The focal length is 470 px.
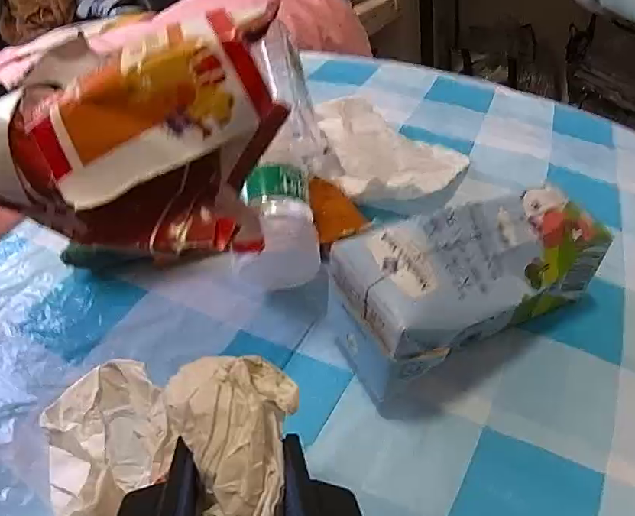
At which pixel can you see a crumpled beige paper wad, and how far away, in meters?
(229, 436), 0.111 meters

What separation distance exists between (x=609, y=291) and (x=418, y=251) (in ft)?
0.43

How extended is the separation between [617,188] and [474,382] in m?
0.21

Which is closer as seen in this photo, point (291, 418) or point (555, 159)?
point (291, 418)

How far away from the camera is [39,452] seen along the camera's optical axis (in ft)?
0.51

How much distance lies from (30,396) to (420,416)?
16.7cm

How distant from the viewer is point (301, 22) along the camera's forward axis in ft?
1.79

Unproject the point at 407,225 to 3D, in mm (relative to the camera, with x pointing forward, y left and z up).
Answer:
(162, -31, 12)

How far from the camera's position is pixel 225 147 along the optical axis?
0.482 feet

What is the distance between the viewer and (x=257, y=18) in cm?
14.0

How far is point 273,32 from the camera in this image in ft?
0.80

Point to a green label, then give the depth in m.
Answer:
(277, 183), 0.209 m

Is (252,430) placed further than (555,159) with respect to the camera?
No

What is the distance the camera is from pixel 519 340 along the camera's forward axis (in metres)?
0.19

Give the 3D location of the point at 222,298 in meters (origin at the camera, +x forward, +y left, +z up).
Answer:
(0.218, 0.044, -0.019)

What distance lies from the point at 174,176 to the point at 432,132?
0.24m

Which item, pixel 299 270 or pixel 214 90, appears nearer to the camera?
pixel 214 90

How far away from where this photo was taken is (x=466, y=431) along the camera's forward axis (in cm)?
16.0

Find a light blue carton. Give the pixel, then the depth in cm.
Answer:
(467,276), 15.6 cm

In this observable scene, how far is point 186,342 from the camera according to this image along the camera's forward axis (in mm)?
198
